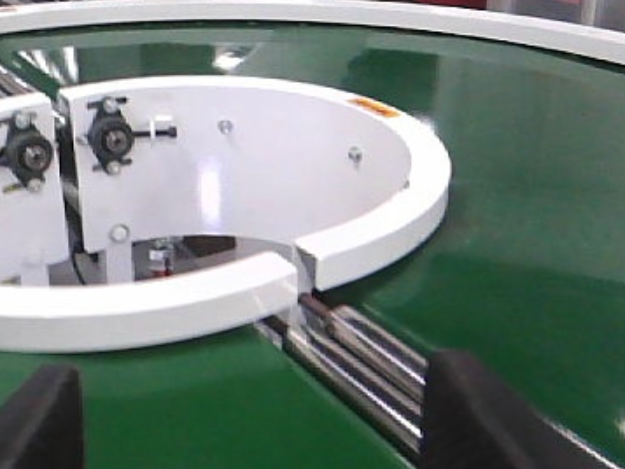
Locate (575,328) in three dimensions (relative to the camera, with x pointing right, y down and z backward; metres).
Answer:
(0.206, 0.073, -0.708)

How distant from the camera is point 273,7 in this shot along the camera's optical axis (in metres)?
1.669

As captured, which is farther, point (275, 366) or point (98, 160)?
point (98, 160)

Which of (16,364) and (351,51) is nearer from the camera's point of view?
(16,364)

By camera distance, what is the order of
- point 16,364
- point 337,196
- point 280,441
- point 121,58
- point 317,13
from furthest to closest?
point 317,13, point 121,58, point 337,196, point 16,364, point 280,441

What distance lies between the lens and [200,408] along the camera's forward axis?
1.961ft

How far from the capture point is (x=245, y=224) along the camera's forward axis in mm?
1195

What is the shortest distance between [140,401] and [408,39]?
1.087 metres

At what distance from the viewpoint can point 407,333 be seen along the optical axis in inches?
27.31

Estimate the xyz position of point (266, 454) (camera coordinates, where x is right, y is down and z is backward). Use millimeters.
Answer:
(-29, 141, -561)

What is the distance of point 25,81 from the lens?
1.304 meters

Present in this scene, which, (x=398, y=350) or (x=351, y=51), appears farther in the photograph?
(x=351, y=51)

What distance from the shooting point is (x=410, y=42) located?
151.8 centimetres

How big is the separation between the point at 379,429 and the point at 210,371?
0.130 meters

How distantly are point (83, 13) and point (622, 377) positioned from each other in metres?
1.269

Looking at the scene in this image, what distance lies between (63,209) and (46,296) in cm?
53.0

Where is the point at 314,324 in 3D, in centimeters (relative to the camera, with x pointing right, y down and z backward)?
(0.1, 7.2, -70.0)

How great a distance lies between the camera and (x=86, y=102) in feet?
3.655

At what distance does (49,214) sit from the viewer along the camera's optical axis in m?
1.130

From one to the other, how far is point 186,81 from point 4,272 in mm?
351

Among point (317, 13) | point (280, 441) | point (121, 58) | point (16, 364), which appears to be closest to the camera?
point (280, 441)

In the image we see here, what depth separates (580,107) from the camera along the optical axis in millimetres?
1207

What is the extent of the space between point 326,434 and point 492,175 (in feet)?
1.621
